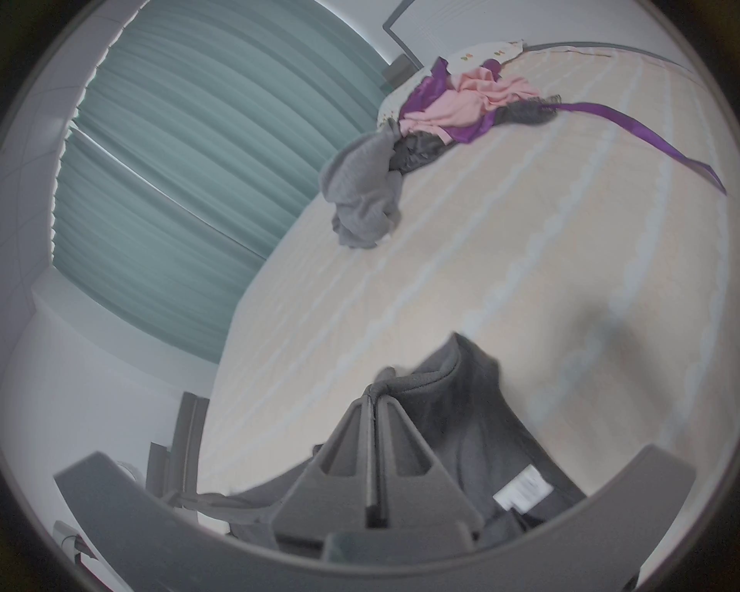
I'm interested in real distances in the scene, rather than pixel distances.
How distant is point (430, 250) from point (206, 191)? A rough figure will do.
Answer: 162cm.
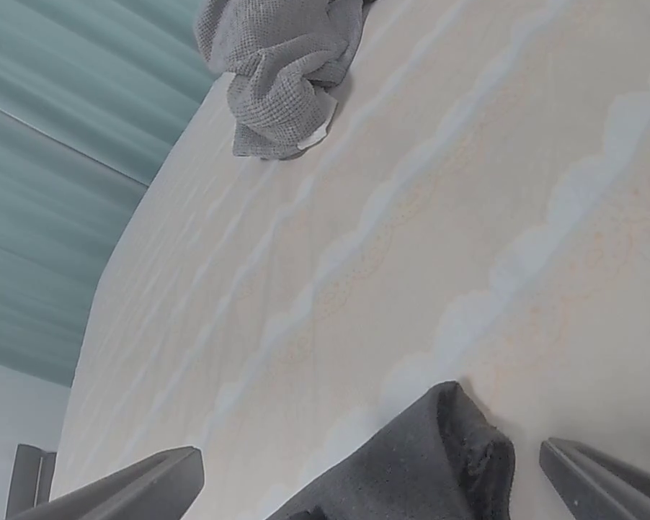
How distant is point (416, 197) from point (602, 305)? A rough figure will do.
Answer: 9cm.
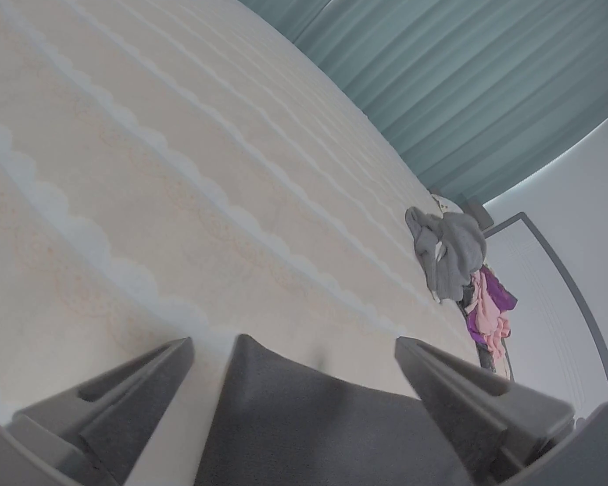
How distant is point (426, 168) from point (151, 252)? A rough figure will do.
Answer: 168cm.
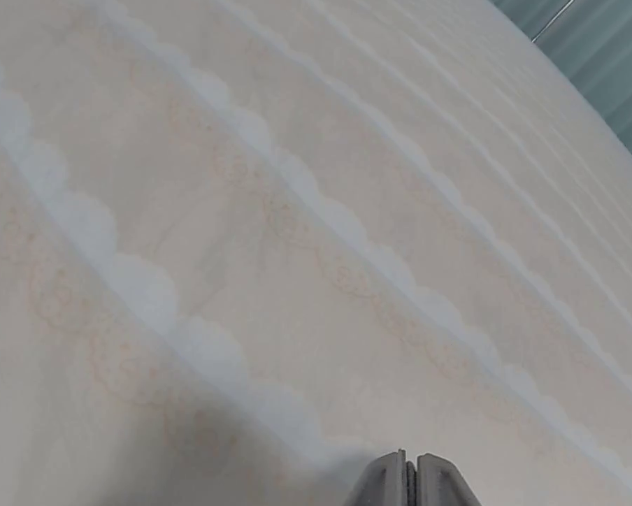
How distant is point (403, 302) from point (244, 126)? A rough figure will do.
Answer: 10cm.
